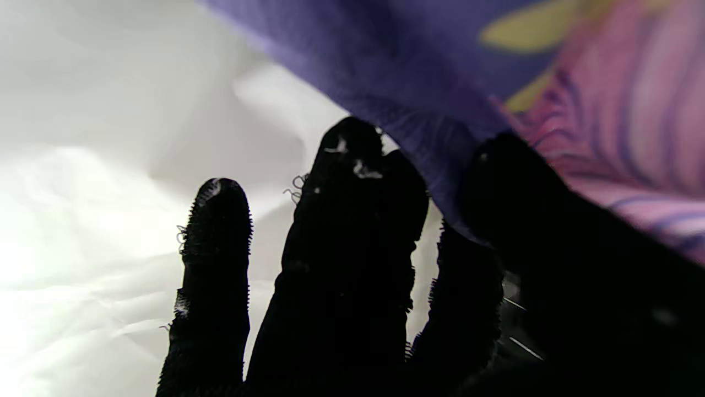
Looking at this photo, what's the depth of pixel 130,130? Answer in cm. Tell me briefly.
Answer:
Relative to the camera, pixel 130,130 sits at a depth of 40.2 centimeters.
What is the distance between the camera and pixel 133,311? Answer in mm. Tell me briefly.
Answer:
The depth of pixel 133,311 is 512 millimeters.
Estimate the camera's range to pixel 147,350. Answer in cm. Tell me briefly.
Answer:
The distance between the lens and pixel 147,350 is 54.3 centimeters.
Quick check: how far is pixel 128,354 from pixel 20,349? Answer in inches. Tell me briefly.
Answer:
Pixel 20,349 lies at a distance from pixel 128,354 of about 5.9 inches.
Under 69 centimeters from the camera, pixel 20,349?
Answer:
Yes.
